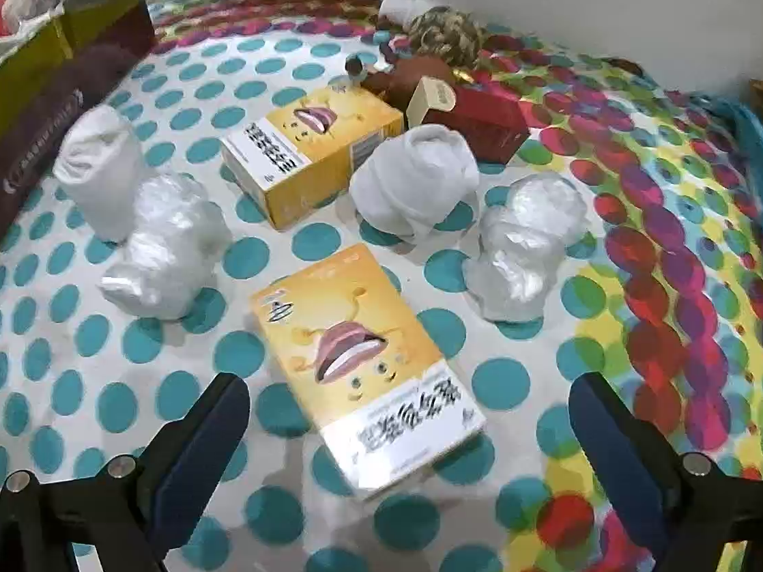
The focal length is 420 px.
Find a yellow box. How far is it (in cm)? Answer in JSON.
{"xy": [386, 405], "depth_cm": 13.1}
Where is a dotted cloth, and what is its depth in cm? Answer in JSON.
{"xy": [497, 565], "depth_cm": 12.6}
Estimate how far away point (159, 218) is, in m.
0.16
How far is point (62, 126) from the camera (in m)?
0.22
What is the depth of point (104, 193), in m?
0.17
